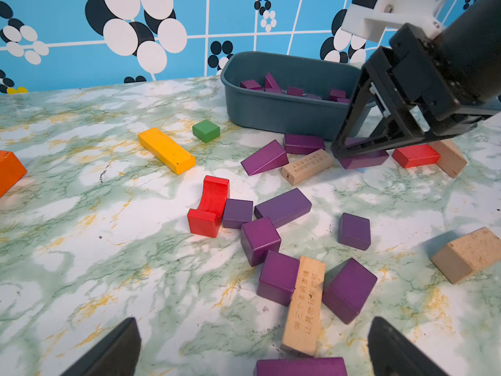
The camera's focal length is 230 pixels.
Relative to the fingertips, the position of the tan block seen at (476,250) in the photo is higher.
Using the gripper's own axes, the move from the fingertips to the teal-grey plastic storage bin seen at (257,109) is 1.3 centimeters to the right, 3.7 centimeters up and 30.9 centimeters forward.
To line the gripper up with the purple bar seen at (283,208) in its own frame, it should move 3.9 centimeters to the right and 4.3 centimeters down.
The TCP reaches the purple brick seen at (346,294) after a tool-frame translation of 8.1 centimeters to the right, 7.0 centimeters down and 7.9 centimeters forward.
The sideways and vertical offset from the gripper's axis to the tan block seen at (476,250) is 21.7 centimeters to the right and 5.8 centimeters down.
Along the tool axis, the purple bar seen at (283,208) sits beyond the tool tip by 16.8 centimeters.
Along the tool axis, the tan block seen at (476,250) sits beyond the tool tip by 11.6 centimeters.
